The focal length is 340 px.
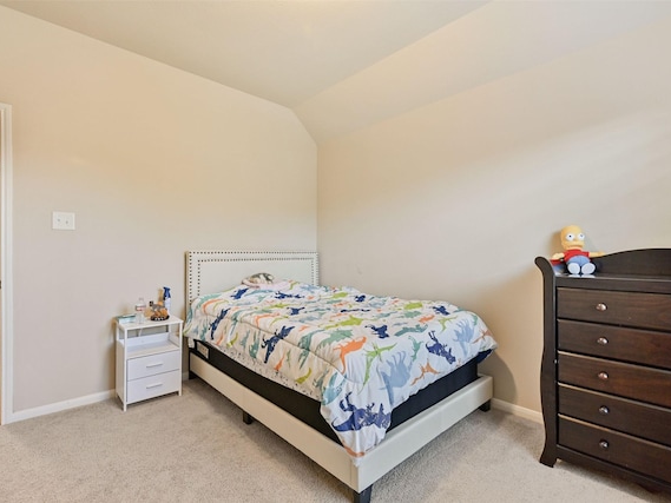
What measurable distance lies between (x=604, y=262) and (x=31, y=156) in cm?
370

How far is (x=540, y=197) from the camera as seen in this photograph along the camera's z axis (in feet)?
7.67

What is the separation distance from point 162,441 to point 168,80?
2755mm

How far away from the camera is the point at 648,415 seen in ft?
5.13

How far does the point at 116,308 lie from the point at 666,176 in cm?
369

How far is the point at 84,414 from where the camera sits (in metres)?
2.31

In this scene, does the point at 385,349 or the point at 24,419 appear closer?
the point at 385,349

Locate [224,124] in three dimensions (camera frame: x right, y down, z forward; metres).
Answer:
(-1.06, -1.22, 3.20)

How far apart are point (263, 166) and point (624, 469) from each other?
3.41m

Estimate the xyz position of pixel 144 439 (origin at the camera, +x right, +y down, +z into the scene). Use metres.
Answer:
(-1.16, 1.14, 2.01)

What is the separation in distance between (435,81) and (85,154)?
274 cm

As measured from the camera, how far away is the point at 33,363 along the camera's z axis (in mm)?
2265

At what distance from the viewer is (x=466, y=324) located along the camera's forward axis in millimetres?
2203

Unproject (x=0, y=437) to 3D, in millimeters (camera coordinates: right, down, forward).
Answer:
(-2028, 1127, 1985)

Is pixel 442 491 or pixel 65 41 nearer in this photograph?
pixel 442 491

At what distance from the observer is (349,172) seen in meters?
3.65

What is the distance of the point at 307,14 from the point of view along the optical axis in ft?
7.21

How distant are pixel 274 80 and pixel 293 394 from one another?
2.68 m

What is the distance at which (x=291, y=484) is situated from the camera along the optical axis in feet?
5.42

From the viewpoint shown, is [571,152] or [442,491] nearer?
[442,491]

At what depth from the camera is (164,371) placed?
8.26ft
